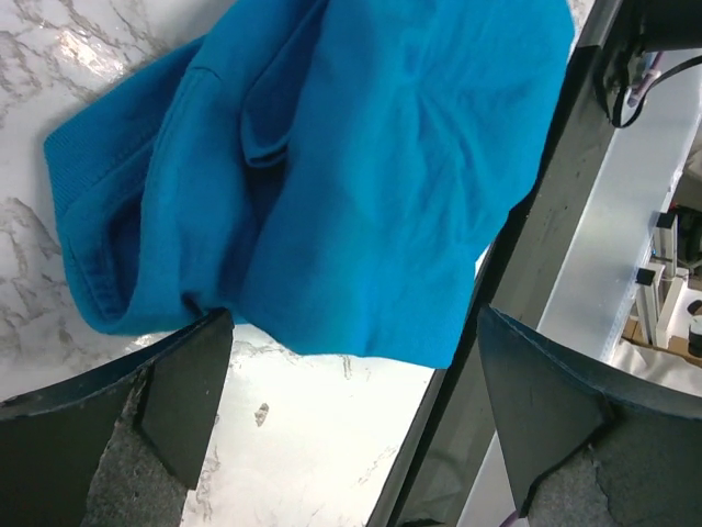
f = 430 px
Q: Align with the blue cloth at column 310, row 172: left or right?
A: left
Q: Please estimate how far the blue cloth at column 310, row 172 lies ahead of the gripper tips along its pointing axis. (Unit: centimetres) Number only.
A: 2.5
